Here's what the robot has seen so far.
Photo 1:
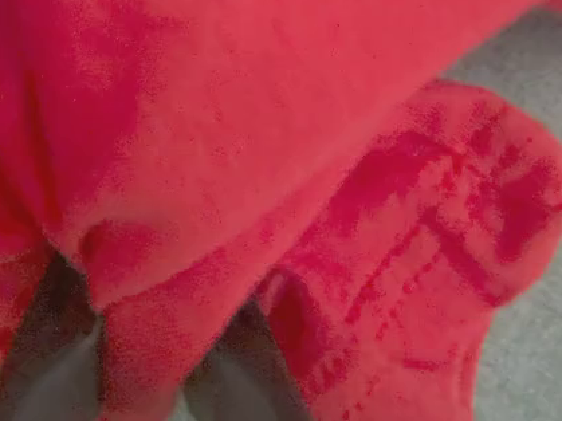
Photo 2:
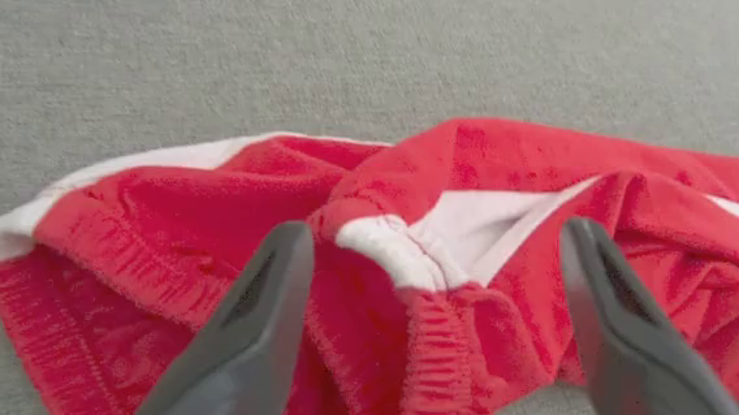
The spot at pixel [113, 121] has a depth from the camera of 0.209 meters.
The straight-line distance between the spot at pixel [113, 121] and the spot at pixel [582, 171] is 0.153 meters.
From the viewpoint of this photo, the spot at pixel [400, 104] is 0.250 meters away.
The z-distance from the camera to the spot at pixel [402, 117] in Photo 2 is 0.248 meters.
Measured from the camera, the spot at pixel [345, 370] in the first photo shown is 0.107 meters away.
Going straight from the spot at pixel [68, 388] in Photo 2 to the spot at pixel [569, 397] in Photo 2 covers 0.150 meters.
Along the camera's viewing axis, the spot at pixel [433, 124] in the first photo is 0.119 meters out.
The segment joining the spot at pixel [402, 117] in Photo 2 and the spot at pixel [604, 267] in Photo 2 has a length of 0.161 meters.
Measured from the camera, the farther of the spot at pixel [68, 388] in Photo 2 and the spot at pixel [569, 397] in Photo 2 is the spot at pixel [569, 397] in Photo 2.
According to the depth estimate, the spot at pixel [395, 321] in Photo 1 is 0.113 meters from the camera.
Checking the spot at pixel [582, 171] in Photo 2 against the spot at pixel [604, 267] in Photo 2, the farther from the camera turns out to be the spot at pixel [582, 171] in Photo 2.
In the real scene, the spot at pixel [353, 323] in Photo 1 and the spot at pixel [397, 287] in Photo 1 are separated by 0.010 meters, point to point.
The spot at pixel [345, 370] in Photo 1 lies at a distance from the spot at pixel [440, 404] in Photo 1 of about 0.015 meters.
